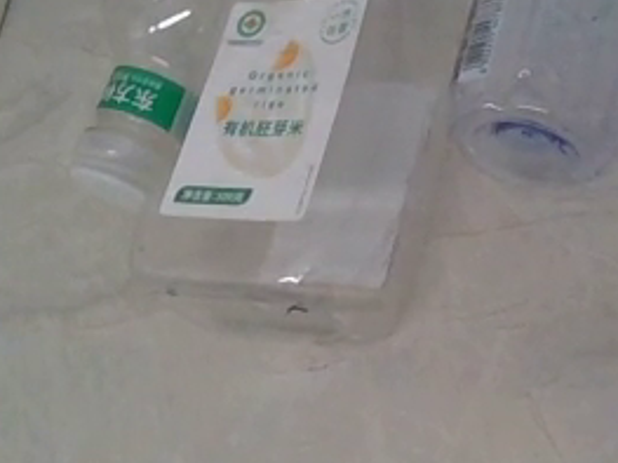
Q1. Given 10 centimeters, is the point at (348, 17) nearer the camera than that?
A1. No

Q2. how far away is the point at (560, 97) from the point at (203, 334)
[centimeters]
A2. About 16.8 centimeters

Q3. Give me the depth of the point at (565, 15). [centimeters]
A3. About 27.5 centimeters

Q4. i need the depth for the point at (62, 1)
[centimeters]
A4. About 52.1 centimeters

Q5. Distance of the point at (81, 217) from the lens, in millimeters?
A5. About 433 millimeters

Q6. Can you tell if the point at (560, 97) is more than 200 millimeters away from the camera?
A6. Yes

